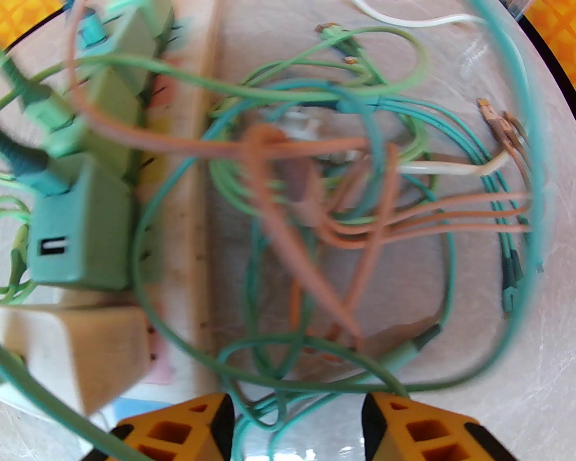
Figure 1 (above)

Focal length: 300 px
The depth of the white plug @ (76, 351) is 59 mm.
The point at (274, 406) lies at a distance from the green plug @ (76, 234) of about 117 mm.
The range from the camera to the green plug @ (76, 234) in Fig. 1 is 73 mm.
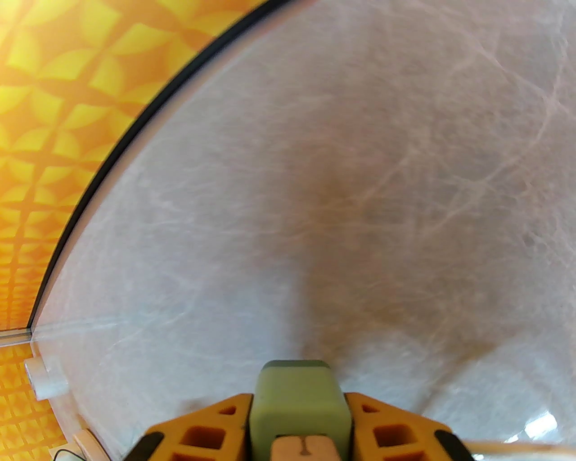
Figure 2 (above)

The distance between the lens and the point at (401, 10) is 103 mm.
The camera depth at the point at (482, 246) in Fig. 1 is 154 mm.
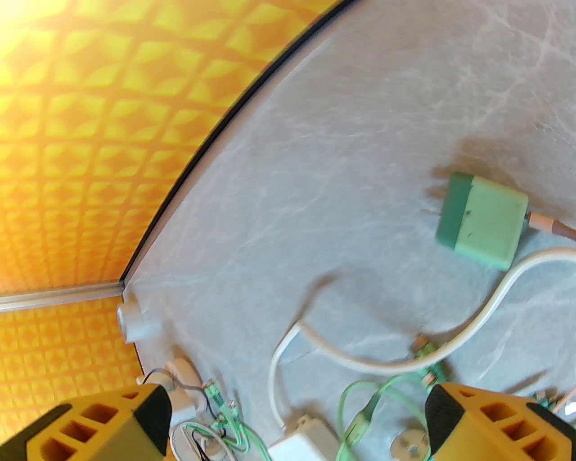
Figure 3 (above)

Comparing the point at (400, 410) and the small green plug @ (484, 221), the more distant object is the point at (400, 410).
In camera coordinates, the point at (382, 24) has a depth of 174 mm.
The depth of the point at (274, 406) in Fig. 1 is 133 mm.
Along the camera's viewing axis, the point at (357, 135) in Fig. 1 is 161 mm out.
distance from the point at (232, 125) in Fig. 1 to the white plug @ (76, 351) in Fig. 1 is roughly 129 mm
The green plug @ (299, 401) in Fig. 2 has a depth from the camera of 70 mm.
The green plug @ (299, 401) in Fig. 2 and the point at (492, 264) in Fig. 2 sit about 84 mm from each other.
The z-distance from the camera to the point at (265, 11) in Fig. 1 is 179 mm.
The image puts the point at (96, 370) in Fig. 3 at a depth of 615 mm.
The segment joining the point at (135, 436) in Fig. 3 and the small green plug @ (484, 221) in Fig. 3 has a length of 166 mm.
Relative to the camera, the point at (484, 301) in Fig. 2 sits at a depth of 95 mm.
